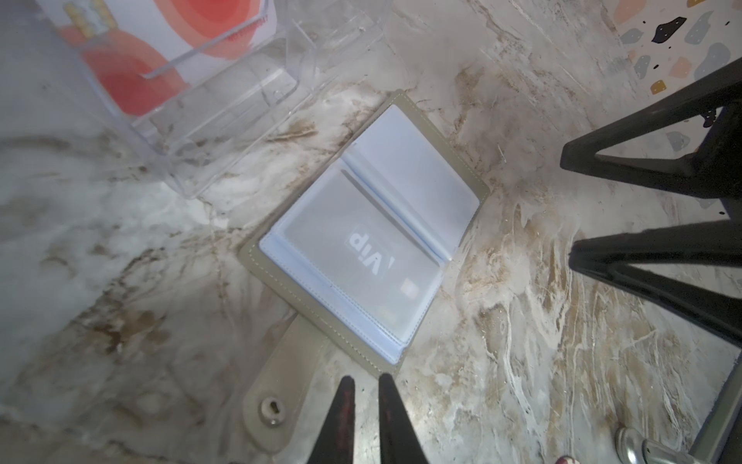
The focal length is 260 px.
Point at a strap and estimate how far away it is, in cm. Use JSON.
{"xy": [281, 381], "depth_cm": 12.3}
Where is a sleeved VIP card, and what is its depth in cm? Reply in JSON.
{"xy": [361, 257], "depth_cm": 15.5}
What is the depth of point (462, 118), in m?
0.232
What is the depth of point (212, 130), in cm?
13.9
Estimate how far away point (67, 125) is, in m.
0.114
